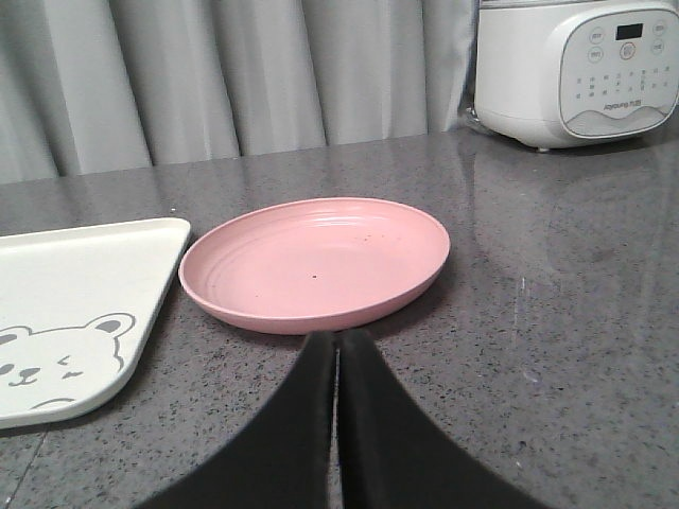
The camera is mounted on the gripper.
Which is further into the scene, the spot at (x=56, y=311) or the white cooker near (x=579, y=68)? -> the white cooker near (x=579, y=68)
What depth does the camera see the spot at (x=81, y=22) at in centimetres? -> 68.0 centimeters
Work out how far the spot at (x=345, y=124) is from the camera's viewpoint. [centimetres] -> 79.4 centimeters
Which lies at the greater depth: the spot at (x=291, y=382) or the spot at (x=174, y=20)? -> the spot at (x=174, y=20)
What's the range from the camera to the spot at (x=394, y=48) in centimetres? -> 74.3 centimeters
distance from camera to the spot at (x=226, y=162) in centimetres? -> 75.9 centimeters
